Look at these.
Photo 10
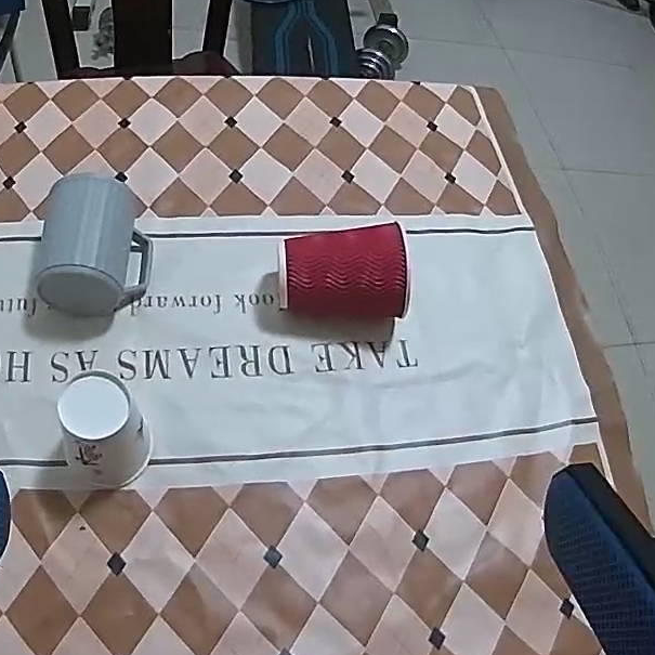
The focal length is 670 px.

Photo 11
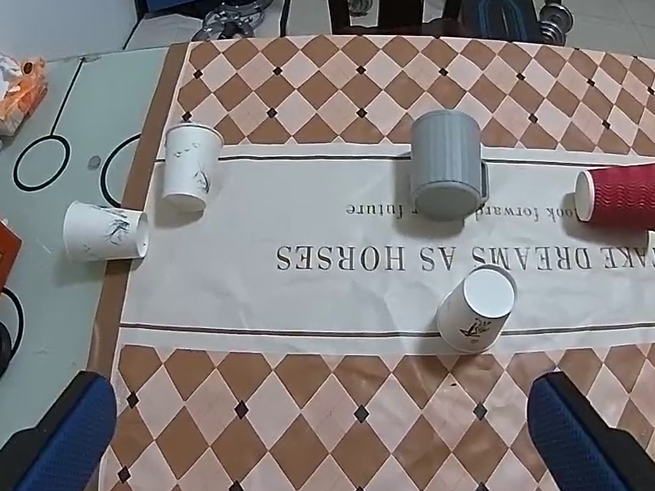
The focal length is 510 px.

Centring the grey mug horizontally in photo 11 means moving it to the left.
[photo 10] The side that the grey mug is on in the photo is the left.
